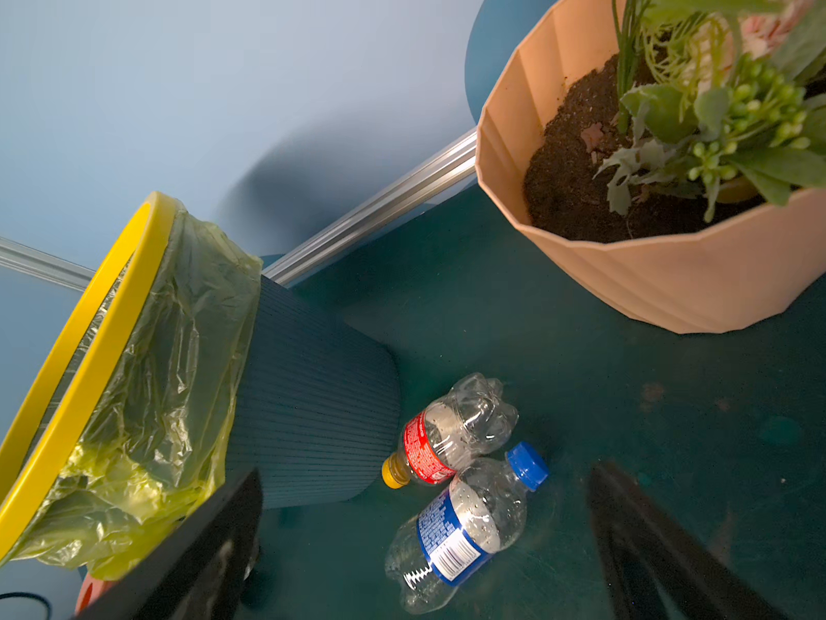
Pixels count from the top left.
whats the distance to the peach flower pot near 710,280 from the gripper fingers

I'd put it at 16.4 centimeters.

